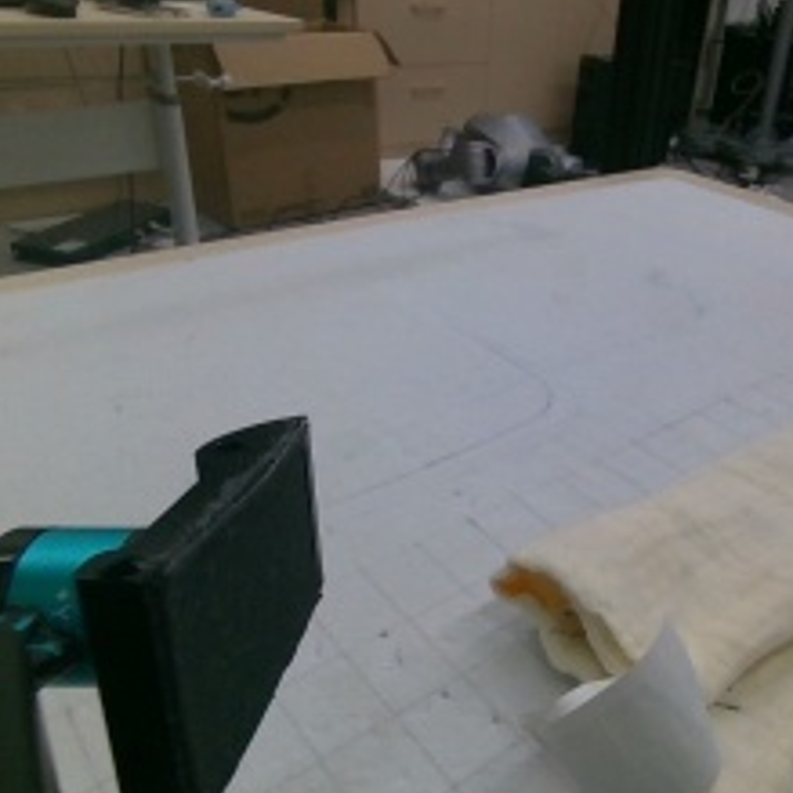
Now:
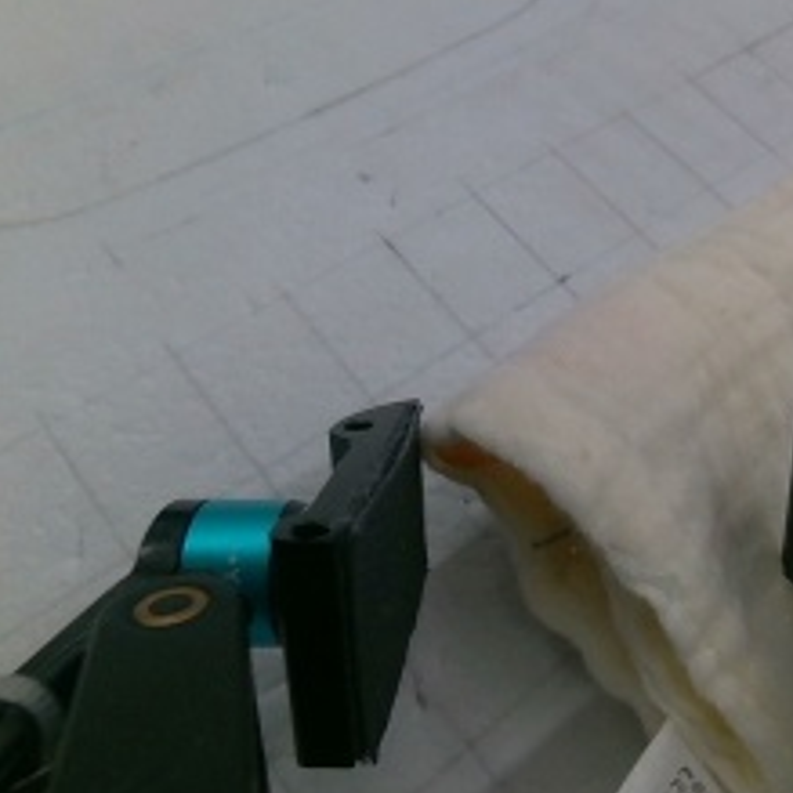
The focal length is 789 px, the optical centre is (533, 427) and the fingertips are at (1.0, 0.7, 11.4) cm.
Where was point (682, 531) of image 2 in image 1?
[618, 592]
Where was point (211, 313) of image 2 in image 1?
[380, 552]
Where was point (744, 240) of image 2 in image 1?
[654, 499]
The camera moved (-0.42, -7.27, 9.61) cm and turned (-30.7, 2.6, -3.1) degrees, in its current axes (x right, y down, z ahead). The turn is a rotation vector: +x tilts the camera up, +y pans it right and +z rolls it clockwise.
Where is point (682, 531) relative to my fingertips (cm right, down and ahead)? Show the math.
Match in image 1: (618, 592)
Lens distortion: small
Corrected for the turn = (618, 592) rotated by (30.7, -2.6, 3.1) degrees = (586, 161)
Shift in y = 161 − 531 = -370 px
Pixels from centre = 161 − 427 = -266 px
Depth = (focal length × move down − pixels from centre × move ahead) / shift = (789 × (-7.27) − (-266) × 9.61) / (-370) = (-5736.03 − (-2556.26)) / (-370) = -3179.77 / (-370) = 8.6 cm
Right of the camera = (x − centre x) × depth / focal length = (682 − 533) × 8.6 / 789 = 1.6 cm
Down from the camera = (y − centre y) × depth / focal length = (531 − 427) × 8.6 / 789 = 1.1 cm
Offset = (right, down, depth) − fingertips = (1.6, 1.1, 8.6) − (1.0, 0.7, 11.4) = (0.6, 0.4, -2.8) cm
Between the fingers? maybe
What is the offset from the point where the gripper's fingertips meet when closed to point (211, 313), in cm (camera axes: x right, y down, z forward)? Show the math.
Match in image 1: (380, 552)
Lens distortion: small
Corrected for the turn = (380, 552) rotated by (30.7, -2.6, 3.1) degrees = (335, 102)
Shift in y = 102 − 313 = -211 px
Pixels from centre = 102 − 427 = -325 px
Depth = (focal length × move down − pixels from centre × move ahead) / shift = (789 × (-7.27) − (-325) × 9.61) / (-211) = (-5736.03 − (-3123.25)) / (-211) = -2612.78 / (-211) = 12.4 cm
Right of the camera = (x − centre x) × depth / focal length = (211 − 533) × 12.4 / 789 = -5.1 cm
Down from the camera = (y − centre y) × depth / focal length = (313 − 427) × 12.4 / 789 = -1.8 cm
Offset = (right, down, depth) − fingertips = (-5.1, -1.8, 12.4) − (1.0, 0.7, 11.4) = (-6.1, -2.5, 1.0) cm
Between the fingers? no
